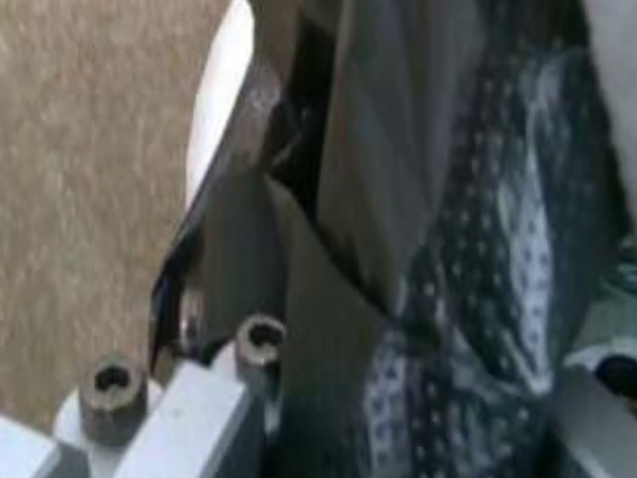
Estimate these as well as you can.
(1) depth of the spot at pixel (194, 71)
Tell me briefly.
Solution: The spot at pixel (194, 71) appears at a camera distance of 39 centimeters.
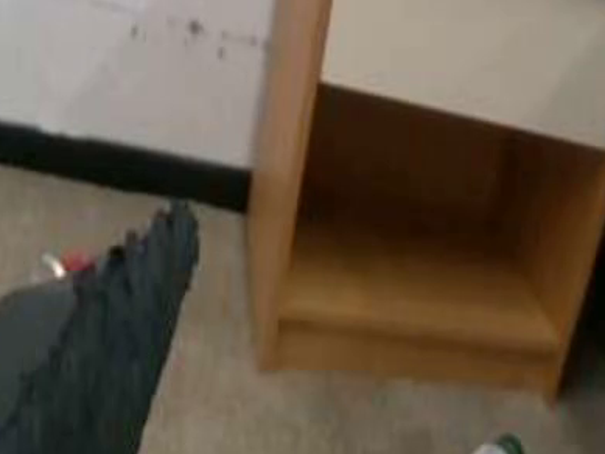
(2) depth of the spot at pixel (574, 405)
Tell me briefly.
Solution: The spot at pixel (574, 405) appears at a camera distance of 100 centimeters.
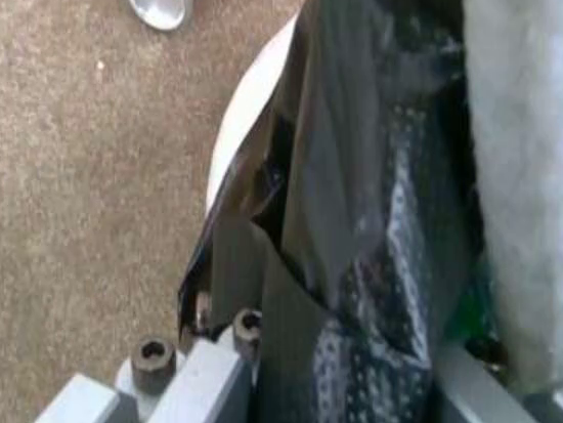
(3) depth of the spot at pixel (441, 209)
Tell me briefly.
Solution: The spot at pixel (441, 209) appears at a camera distance of 8 centimeters.
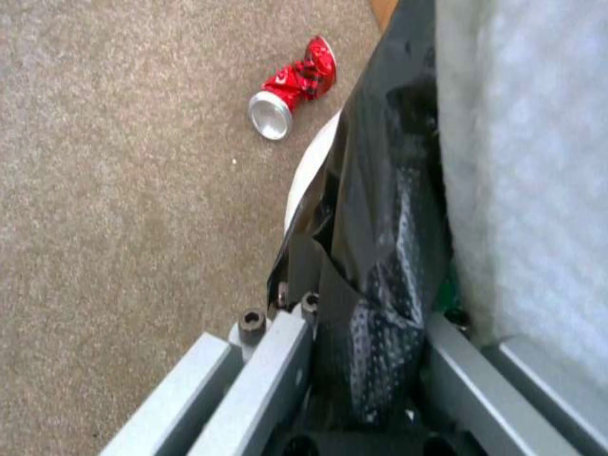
(4) depth of the crushed red can seen at (292, 87)
Tell me briefly.
Solution: The crushed red can seen at (292, 87) appears at a camera distance of 38 centimeters.
